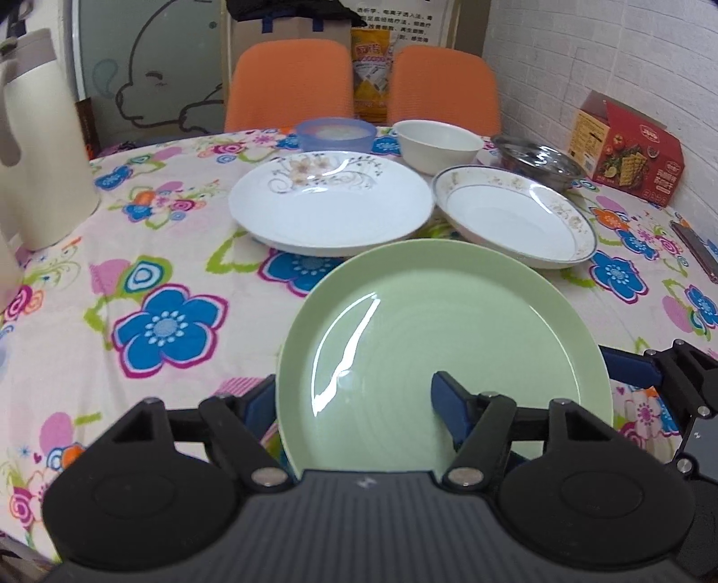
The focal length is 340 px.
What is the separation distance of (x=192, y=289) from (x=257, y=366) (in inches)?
3.50

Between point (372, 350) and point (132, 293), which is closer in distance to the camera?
point (372, 350)

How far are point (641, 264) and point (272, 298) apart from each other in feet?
1.337

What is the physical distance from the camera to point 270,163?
0.315 metres

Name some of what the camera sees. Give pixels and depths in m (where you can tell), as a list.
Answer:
- white bowl (438, 146)
- flowered tablecloth (166, 323): 0.200 m
- red cracker box (628, 148): 0.415 m
- floral white plate (330, 204): 0.314 m
- gold-rimmed deep plate (512, 215): 0.339 m
- steel bowl (536, 164)

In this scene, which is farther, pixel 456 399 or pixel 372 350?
pixel 372 350

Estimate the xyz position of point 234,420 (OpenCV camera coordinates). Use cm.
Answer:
(-3.7, 3.3, 8.2)

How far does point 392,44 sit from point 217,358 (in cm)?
140.5

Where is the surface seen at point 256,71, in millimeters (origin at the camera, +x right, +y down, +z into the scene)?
(-318, -632, 732)

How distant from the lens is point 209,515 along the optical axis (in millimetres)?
45

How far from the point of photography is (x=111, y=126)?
1.063 metres

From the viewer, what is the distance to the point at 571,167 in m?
0.388

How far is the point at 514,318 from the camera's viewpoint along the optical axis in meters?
0.176

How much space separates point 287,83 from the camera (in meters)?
0.759

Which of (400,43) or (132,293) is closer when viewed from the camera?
(132,293)

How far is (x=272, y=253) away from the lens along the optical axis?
25.8cm

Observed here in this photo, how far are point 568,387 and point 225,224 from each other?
29.8 cm

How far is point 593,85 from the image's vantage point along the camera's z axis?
2.010 feet
